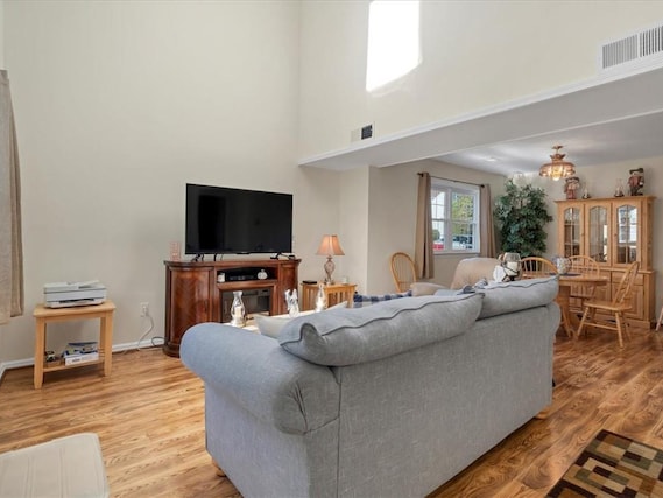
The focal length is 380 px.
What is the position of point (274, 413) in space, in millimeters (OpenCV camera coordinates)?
(-160, 464, 1080)

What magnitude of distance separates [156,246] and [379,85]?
9.16 feet

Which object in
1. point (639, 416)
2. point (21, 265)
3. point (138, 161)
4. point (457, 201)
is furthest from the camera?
point (457, 201)

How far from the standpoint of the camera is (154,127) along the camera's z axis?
3.87 m

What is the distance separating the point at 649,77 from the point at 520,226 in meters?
4.34

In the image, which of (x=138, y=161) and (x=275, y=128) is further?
(x=275, y=128)

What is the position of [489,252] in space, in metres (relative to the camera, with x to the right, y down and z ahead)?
(2.81, 0.06, 6.63)

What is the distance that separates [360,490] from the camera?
1264 millimetres

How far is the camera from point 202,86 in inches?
163

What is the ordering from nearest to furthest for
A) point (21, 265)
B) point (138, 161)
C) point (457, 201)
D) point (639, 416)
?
point (639, 416)
point (21, 265)
point (138, 161)
point (457, 201)

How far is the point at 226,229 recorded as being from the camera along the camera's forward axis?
391 cm

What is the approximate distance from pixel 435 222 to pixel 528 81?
3.54 m

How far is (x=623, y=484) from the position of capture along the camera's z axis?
65.6 inches

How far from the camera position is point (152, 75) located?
3.85 metres

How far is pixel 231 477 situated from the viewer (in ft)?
5.29

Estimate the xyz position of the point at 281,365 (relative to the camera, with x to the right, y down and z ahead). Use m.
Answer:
(-0.15, 0.35, 1.14)

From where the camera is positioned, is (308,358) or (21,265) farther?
(21,265)

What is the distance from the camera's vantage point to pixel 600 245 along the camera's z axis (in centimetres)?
549

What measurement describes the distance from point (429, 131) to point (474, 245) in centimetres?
392

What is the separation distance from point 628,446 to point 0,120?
3949 mm

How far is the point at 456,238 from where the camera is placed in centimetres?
652

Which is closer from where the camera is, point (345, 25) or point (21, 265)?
point (21, 265)

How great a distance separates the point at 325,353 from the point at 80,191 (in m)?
3.37
